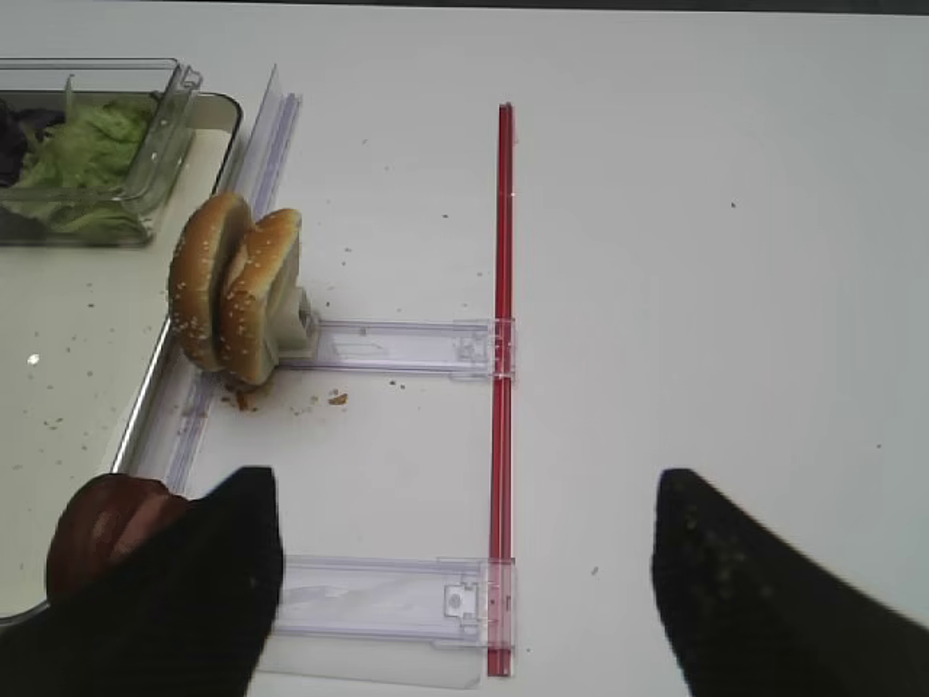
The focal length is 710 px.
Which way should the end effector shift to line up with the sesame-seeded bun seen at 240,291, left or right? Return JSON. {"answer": "left"}
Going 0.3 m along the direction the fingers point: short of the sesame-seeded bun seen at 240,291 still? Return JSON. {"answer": false}
